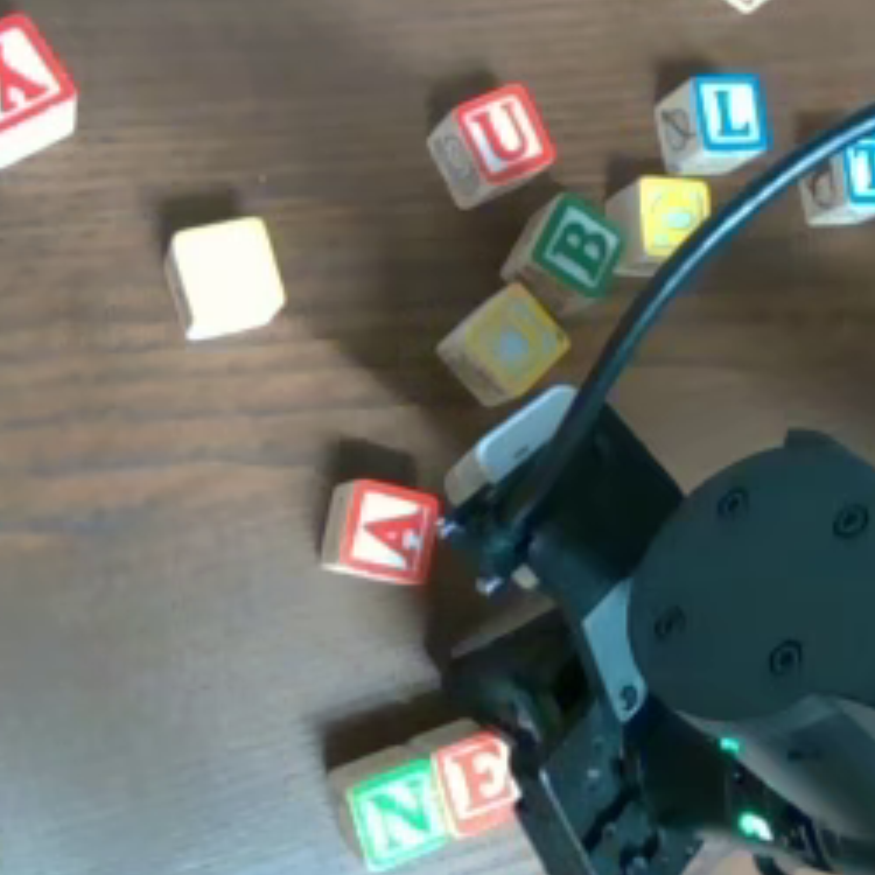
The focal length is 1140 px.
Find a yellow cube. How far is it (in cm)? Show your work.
Location: (502, 344)
Edges: (463, 383), (543, 315)
Size in the image = sqrt((543 - 463)^2 + (383 - 315)^2) = 105 px
Actual size: about 3.7 cm
Distance from the camera = focal length * actual size / size in the image = 1140 * 3.7 / 105 = 40.2 cm
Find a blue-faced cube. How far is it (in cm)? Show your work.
Location: (712, 127)
Edges: (659, 135), (765, 114)
Size in the image = sqrt((765 - 659)^2 + (135 - 114)^2) = 108 px
Actual size: about 4.2 cm
Distance from the camera = focal length * actual size / size in the image = 1140 * 4.2 / 108 = 44.3 cm
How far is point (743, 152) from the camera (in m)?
0.441
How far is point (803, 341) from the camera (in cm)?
48.2
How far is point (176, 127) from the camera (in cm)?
39.1
